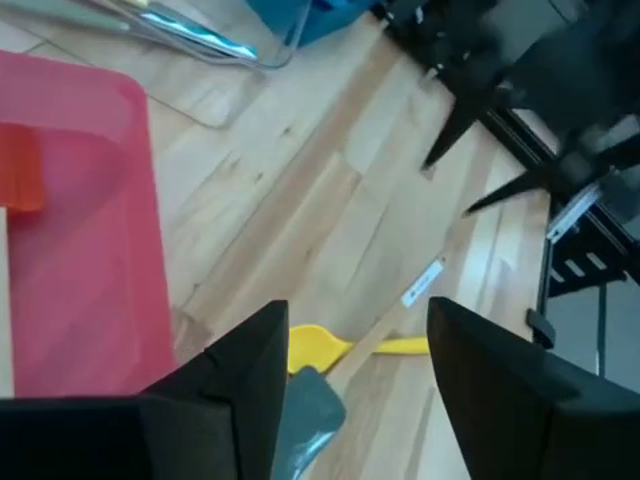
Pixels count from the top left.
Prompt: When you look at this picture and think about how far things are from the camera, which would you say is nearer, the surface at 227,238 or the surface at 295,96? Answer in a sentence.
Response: Of the surface at 295,96 and the surface at 227,238, the one nearer the lens is the surface at 227,238.

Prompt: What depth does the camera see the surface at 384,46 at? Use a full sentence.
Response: The distance from the camera to the surface at 384,46 comes out to 652 millimeters.

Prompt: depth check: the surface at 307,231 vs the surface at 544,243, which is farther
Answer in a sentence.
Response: Of the surface at 307,231 and the surface at 544,243, the one with the larger depth is the surface at 544,243.

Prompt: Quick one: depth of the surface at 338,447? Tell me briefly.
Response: The depth at the surface at 338,447 is 369 millimeters.

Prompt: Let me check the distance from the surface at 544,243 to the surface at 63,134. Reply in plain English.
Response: Straight-line distance, the surface at 544,243 to the surface at 63,134: 665 millimeters.

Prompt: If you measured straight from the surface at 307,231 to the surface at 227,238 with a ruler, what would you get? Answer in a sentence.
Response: The surface at 307,231 and the surface at 227,238 sit about 88 millimeters from each other.

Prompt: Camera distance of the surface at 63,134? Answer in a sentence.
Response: The estimated depth of the surface at 63,134 from the camera is 346 millimeters.

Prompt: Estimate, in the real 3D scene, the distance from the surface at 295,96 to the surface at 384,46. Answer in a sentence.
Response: The distance from the surface at 295,96 to the surface at 384,46 is 229 millimeters.

